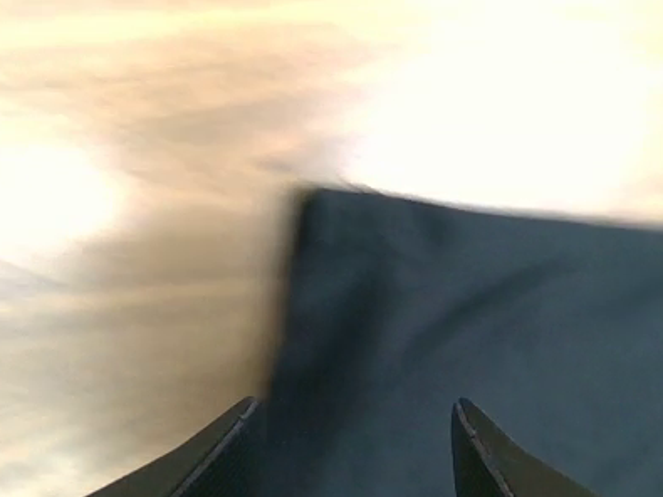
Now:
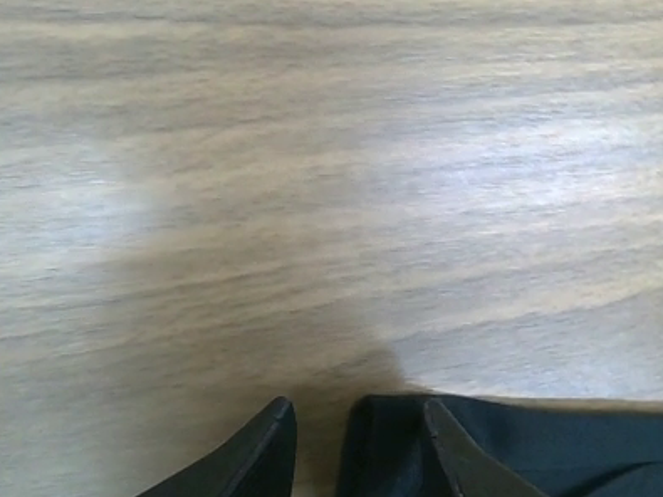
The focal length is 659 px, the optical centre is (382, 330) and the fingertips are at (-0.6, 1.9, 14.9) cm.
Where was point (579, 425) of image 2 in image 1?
[522, 226]
